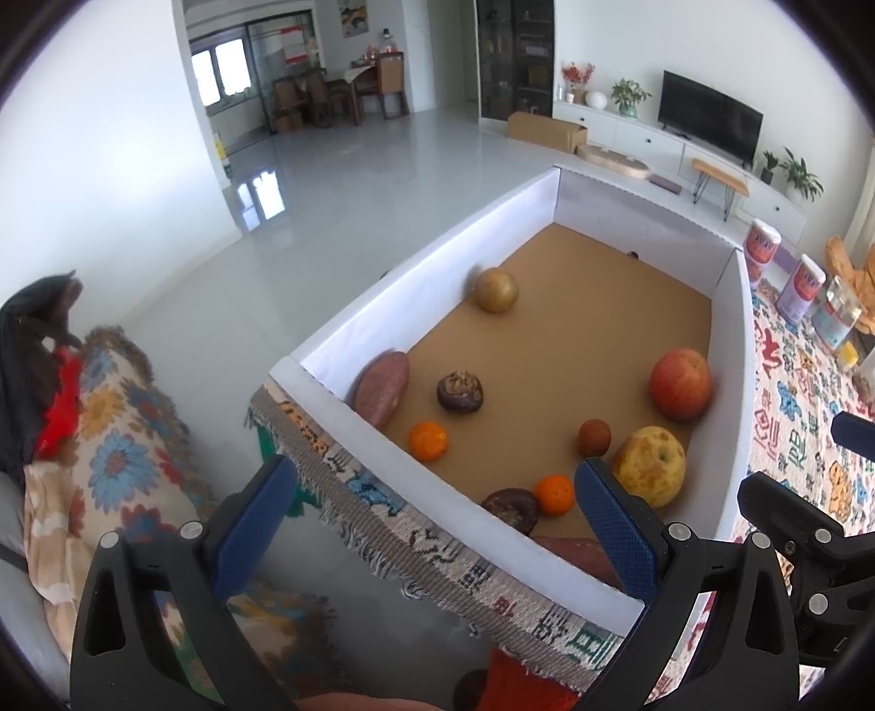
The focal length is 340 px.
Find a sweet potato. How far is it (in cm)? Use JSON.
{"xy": [384, 381], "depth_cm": 27.6}
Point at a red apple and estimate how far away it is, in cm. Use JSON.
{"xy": [682, 386], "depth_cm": 23.6}
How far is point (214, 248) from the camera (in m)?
1.471
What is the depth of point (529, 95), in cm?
223.9
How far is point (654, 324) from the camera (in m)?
0.340
